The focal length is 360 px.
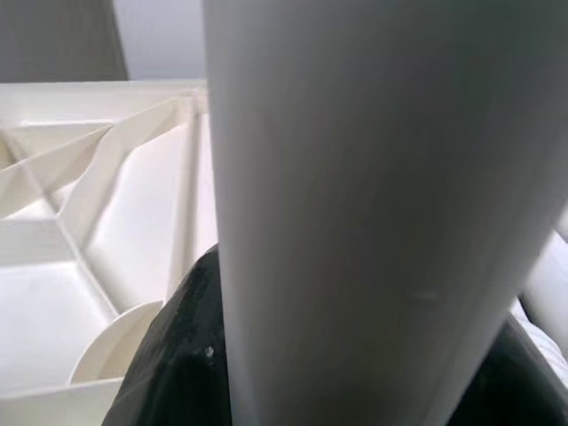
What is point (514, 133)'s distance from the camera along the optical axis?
4.5 centimetres

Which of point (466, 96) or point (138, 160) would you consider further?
point (138, 160)

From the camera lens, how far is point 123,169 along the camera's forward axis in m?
0.30

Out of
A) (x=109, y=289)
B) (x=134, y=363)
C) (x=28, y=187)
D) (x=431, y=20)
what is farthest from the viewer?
(x=28, y=187)

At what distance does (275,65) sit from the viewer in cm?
4.8

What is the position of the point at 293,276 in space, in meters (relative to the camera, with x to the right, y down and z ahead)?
(0.002, 0.010, 0.052)

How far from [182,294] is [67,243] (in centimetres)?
17.9

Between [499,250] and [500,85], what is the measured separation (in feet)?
0.09

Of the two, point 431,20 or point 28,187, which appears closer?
point 431,20

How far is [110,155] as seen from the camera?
12.82 inches

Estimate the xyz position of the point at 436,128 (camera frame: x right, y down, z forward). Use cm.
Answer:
(1.8, -0.9, 4.1)

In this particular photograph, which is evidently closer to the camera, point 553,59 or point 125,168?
point 553,59

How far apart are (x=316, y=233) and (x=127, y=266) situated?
0.18 metres

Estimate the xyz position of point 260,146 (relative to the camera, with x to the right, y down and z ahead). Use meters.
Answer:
(-0.003, -0.007, 0.044)

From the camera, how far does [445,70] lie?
39 mm

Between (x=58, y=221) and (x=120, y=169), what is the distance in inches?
3.13

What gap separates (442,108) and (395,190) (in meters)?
0.01

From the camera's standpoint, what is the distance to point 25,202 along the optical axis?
26.4 centimetres

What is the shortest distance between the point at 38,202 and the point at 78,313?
135mm

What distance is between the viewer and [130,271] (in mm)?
194

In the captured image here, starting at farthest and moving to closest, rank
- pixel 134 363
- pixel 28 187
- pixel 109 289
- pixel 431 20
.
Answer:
1. pixel 28 187
2. pixel 109 289
3. pixel 134 363
4. pixel 431 20

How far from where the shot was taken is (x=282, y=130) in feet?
0.14

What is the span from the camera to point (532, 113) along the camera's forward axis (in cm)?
4.5
